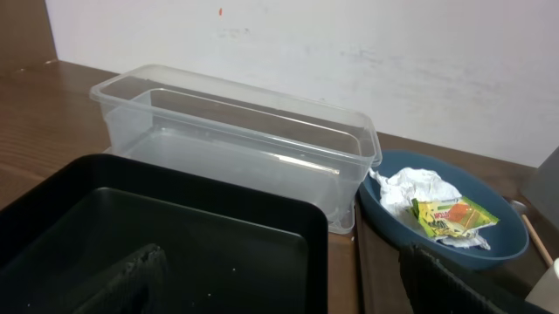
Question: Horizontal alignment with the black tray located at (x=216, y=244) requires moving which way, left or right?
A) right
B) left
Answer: B)

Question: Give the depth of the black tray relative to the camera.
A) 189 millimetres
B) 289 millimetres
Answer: B)

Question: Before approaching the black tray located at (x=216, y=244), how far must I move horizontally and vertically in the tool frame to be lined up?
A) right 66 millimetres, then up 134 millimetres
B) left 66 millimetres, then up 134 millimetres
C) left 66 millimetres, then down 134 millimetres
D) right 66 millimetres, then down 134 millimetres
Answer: C)

